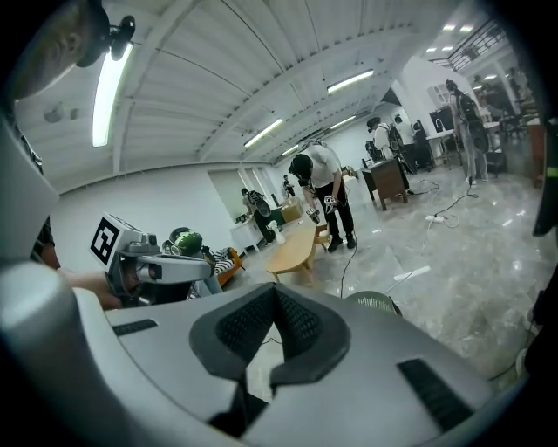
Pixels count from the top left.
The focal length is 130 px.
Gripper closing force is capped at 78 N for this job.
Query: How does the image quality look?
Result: Slightly blurry, with strong fisheye distortion and dark corners.
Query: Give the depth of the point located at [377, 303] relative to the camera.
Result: 2 feet from the camera.
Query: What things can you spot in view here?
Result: I can see gripper jaws, a black-and-white square marker, a wooden table, several people, cables on the floor and ceiling lights.
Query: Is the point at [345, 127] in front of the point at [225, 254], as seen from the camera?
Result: No.
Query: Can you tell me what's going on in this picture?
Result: A fisheye view over a gripper shows several people standing or working in a large white room, with one person leaning over a light wooden table.
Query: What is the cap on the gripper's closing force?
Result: 78 N
